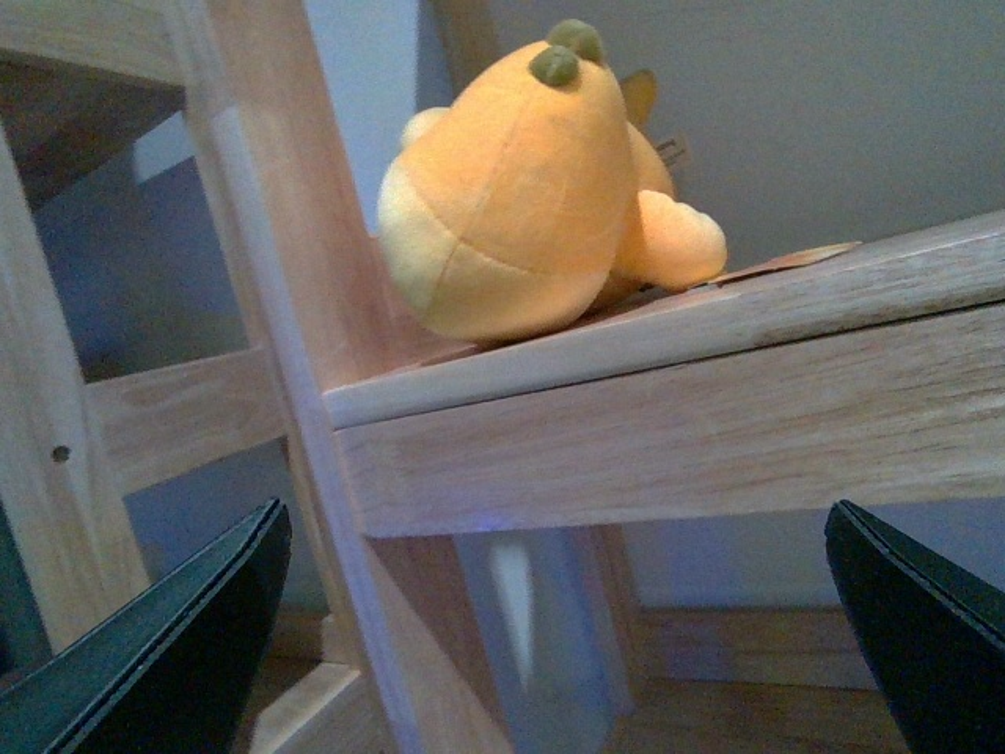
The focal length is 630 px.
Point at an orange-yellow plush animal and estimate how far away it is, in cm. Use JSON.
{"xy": [526, 189], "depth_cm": 22.1}
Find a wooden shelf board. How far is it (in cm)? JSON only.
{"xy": [676, 393], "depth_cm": 20.2}
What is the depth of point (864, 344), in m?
0.173
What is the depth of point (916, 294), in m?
0.165
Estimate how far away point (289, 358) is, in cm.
28.3
